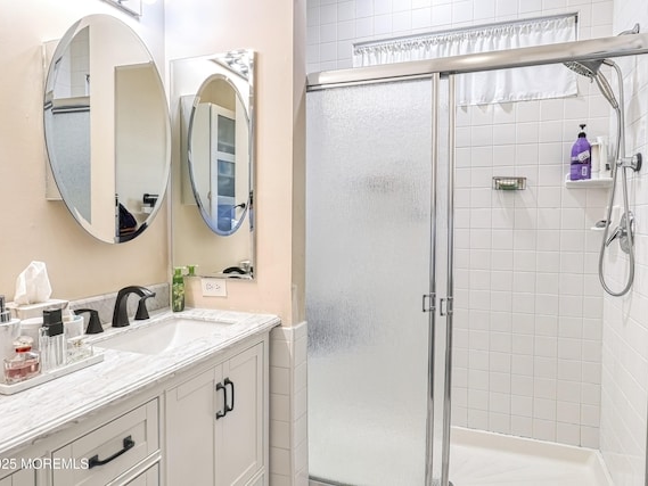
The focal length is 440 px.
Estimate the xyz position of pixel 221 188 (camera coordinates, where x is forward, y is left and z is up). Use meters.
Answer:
(2.01, 0.46, 0.25)

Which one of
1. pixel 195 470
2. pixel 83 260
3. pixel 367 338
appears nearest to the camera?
pixel 195 470

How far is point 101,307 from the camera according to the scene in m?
1.72

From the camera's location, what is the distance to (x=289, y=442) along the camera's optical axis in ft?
6.22

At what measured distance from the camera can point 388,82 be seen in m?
1.91

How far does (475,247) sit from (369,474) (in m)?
1.43

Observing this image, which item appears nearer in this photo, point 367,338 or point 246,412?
point 246,412

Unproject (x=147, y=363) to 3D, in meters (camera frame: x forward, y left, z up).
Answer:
(1.28, 0.50, -0.35)

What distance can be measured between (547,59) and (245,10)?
1.26 meters

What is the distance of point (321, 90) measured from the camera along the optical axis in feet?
6.64

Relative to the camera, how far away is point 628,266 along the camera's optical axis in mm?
2006

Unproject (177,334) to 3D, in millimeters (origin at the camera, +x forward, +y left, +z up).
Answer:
(1855, 607, -377)

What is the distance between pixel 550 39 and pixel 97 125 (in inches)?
95.7

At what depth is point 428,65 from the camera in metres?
1.83

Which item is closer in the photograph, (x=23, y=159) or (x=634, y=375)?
(x=23, y=159)

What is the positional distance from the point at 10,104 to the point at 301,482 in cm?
184

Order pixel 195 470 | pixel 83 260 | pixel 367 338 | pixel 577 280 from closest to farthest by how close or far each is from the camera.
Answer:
pixel 195 470, pixel 83 260, pixel 367 338, pixel 577 280

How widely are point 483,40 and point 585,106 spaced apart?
0.72m

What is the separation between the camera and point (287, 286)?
189 cm

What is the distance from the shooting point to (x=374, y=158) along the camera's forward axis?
76.8 inches

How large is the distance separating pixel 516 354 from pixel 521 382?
174 mm

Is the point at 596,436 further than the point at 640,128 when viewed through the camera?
Yes

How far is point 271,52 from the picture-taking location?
73.9 inches
